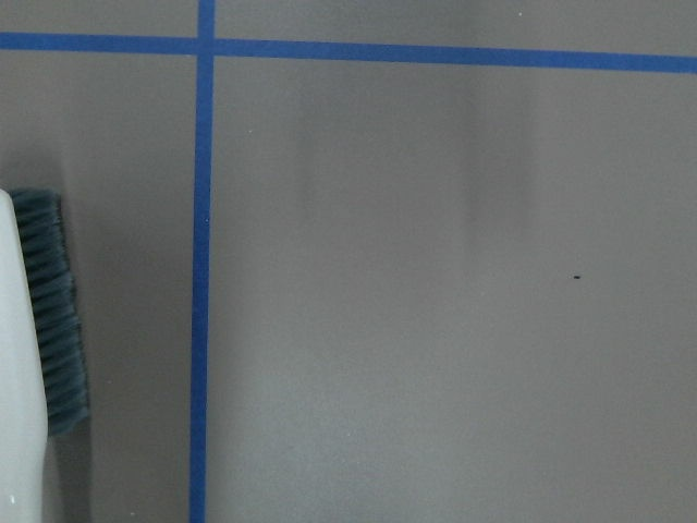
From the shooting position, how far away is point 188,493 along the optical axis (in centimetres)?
31.8

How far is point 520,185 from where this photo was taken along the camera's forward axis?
0.310m

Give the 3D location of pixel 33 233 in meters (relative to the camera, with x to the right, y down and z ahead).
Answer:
(-0.180, -0.015, 0.285)

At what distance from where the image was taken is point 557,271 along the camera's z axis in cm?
31.4

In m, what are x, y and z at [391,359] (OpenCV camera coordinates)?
(0.026, 0.062, 0.316)

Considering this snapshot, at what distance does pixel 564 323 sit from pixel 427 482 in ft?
0.437

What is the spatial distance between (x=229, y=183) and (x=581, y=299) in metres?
0.230

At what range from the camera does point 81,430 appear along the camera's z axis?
0.315 meters

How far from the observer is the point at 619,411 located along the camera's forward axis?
1.051ft

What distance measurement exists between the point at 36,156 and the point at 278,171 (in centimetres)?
14.6

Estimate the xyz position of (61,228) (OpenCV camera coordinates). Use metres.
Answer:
(-0.175, -0.019, 0.305)

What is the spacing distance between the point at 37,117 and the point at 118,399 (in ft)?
0.586

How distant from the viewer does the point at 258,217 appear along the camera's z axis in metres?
0.309

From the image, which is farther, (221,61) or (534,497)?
(534,497)

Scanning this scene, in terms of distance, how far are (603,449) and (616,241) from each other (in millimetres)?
133

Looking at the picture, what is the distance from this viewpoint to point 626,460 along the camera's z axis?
322 mm

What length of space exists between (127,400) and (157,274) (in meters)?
0.082

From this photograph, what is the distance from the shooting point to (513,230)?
0.312 metres

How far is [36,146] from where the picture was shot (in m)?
0.303
